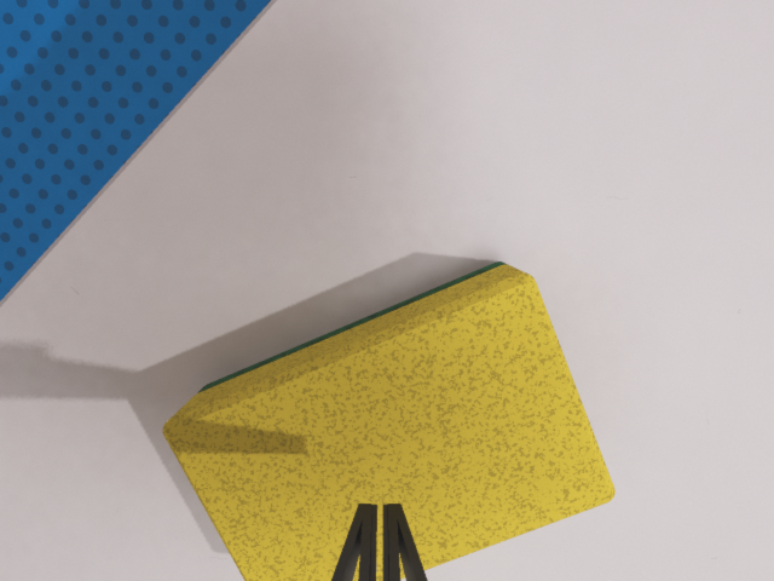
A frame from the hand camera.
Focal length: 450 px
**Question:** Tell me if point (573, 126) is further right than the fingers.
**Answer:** Yes

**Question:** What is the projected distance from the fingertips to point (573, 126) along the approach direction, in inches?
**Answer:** 1.9 in

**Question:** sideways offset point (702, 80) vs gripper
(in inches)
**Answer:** Right 3.3 in

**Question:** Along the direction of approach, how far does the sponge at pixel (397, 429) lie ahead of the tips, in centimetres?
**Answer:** 2.3 cm

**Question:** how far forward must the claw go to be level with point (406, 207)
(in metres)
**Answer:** 0.049 m

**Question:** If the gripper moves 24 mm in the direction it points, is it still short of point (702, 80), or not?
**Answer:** Yes

